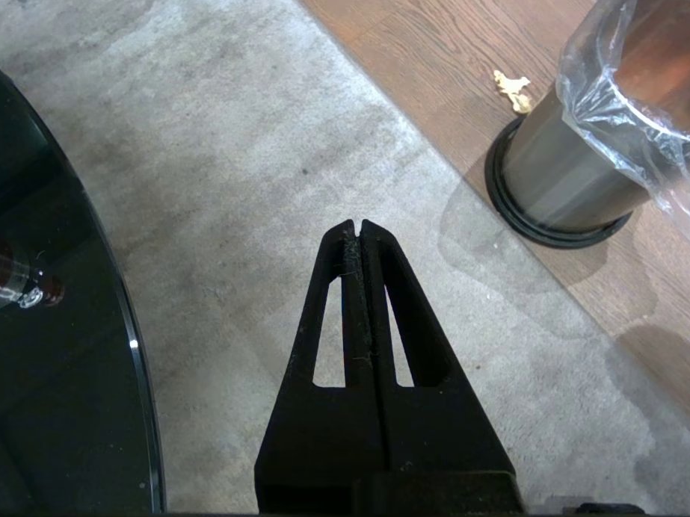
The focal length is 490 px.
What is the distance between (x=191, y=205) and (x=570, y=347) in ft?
2.013

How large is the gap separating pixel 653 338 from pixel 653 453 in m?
0.160

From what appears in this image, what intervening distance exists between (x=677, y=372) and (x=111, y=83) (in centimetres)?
100.5

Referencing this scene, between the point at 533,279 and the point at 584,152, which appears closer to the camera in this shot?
the point at 584,152

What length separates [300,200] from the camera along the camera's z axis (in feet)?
2.542

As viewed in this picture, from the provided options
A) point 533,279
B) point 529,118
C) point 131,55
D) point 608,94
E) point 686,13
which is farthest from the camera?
point 131,55

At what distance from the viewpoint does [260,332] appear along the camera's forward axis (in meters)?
0.719

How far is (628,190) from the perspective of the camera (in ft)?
2.032

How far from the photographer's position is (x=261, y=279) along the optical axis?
73.9 cm

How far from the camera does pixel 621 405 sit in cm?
70.9

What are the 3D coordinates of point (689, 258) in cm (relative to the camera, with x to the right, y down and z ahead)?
(52.6, 0.0, 77.2)

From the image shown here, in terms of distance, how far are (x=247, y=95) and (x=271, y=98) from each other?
43mm

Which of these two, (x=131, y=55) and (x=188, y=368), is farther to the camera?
(x=131, y=55)

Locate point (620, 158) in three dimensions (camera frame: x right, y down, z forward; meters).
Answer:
(0.266, -0.096, 0.487)

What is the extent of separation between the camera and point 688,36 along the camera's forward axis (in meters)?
0.584

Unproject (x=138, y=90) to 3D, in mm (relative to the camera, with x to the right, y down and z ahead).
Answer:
(-356, -288, 818)

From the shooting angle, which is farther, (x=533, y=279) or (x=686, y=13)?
(x=533, y=279)

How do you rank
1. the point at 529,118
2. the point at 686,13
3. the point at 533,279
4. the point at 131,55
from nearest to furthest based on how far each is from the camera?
the point at 686,13, the point at 529,118, the point at 533,279, the point at 131,55

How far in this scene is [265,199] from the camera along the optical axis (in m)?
0.774

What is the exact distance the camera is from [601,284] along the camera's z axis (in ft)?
2.481

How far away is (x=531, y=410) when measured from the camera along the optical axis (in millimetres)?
703

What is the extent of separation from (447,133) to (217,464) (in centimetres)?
62.2

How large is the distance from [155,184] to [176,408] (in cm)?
35.4
